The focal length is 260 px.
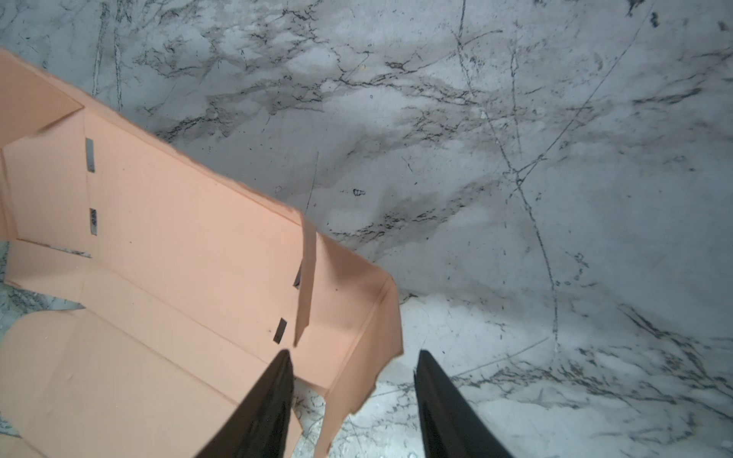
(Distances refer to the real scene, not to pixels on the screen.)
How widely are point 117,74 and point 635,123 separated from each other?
438mm

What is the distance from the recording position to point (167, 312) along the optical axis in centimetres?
17.6

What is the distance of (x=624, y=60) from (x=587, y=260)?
0.370 feet

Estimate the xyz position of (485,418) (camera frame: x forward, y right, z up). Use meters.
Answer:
(0.143, 0.073, -0.104)

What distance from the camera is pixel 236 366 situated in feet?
0.571

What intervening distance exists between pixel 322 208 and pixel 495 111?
0.429 ft

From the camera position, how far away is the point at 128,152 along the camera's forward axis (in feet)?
0.481

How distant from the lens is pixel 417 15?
19.0 cm

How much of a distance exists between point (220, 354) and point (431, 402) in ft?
0.505

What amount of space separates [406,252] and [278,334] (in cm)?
9.5

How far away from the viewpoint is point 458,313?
15.4cm

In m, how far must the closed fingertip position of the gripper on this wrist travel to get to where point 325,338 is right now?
0.060

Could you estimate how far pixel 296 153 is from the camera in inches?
7.86

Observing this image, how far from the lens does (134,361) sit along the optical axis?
0.185 metres

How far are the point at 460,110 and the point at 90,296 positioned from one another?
292 mm

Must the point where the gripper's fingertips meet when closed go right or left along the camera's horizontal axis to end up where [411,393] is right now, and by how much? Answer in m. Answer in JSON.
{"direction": "right", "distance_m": 0.035}

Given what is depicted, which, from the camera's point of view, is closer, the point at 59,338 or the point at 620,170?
the point at 620,170

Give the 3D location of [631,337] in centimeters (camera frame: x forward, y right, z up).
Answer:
(13.2, 14.2, -5.7)

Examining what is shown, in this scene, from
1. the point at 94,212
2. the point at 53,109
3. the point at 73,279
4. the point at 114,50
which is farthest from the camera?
the point at 114,50

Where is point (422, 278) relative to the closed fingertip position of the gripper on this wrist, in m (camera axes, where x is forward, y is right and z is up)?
(0.068, 0.044, 0.016)

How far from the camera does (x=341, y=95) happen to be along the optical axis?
19.7 centimetres

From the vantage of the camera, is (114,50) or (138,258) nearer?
(138,258)

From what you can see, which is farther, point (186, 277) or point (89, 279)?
point (89, 279)

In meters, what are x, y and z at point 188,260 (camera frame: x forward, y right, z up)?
(0.159, -0.103, -0.024)

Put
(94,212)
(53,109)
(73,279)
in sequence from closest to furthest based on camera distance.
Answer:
(53,109) < (94,212) < (73,279)

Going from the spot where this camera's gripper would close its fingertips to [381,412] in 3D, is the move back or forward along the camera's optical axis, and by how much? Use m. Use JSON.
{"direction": "forward", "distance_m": 0.063}

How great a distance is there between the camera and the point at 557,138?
0.505 feet
